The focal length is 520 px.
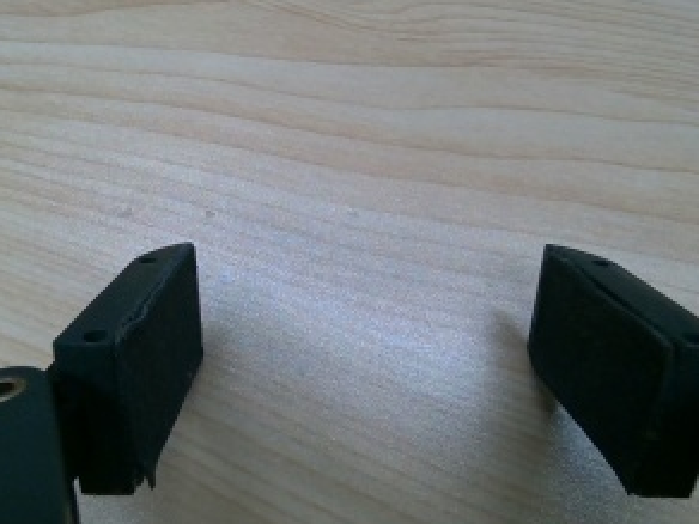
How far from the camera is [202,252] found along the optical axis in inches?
4.54

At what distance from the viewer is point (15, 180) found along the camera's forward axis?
0.400 ft

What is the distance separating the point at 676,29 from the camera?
160mm

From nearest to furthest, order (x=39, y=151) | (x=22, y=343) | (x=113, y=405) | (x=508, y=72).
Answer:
(x=113, y=405) < (x=22, y=343) < (x=39, y=151) < (x=508, y=72)

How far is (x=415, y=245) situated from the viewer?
0.390ft

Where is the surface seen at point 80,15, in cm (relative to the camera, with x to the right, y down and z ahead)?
(-8.1, -7.4, 15.1)

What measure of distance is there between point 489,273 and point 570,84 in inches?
2.63

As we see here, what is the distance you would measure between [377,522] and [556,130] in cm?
10.5

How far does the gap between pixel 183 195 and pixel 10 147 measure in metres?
0.048

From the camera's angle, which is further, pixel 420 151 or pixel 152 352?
pixel 420 151

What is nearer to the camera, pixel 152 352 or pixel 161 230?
pixel 152 352

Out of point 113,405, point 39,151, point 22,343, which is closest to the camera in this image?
point 113,405

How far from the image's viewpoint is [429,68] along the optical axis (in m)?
0.147

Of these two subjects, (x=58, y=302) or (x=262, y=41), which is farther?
(x=262, y=41)

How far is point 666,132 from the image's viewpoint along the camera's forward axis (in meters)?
0.139

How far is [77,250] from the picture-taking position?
0.374 feet

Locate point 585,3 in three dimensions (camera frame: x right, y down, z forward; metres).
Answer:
(0.073, -0.080, 0.164)

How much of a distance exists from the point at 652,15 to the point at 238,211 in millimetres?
141

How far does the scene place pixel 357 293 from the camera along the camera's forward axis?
0.369ft

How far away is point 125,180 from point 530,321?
0.099 meters

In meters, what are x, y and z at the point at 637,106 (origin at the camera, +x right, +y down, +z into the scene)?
(0.078, -0.042, 0.144)

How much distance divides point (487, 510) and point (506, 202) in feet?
0.224

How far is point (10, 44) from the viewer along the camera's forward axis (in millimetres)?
144
